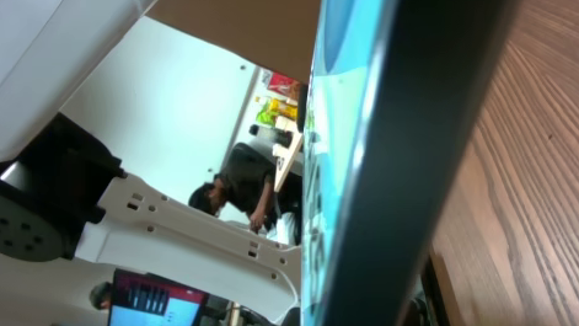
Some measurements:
<question>how far away is point (547, 99) from the camera in this shot
Use m. Leave out the unit.</question>
<answer>0.37</answer>
<question>Point (232, 80) nearer to the lens than point (54, 65)? Answer yes or no.</question>
<answer>no</answer>
<question>For this photo, is point (121, 293) or point (225, 177) closer to the camera?</question>
<answer>point (121, 293)</answer>
